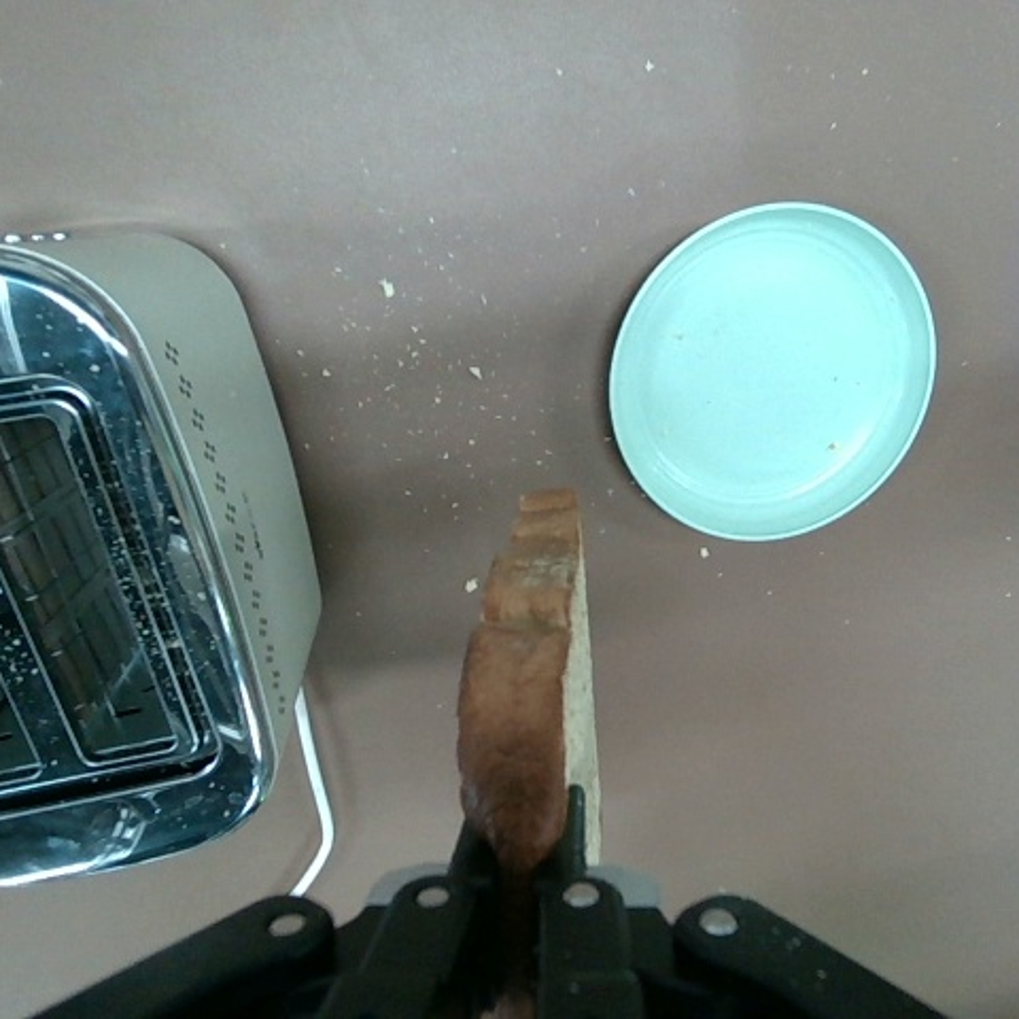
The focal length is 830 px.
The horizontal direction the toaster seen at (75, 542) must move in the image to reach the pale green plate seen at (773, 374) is right.
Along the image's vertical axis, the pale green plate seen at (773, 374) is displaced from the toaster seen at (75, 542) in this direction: up.
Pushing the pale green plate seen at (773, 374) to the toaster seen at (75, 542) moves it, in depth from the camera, closer
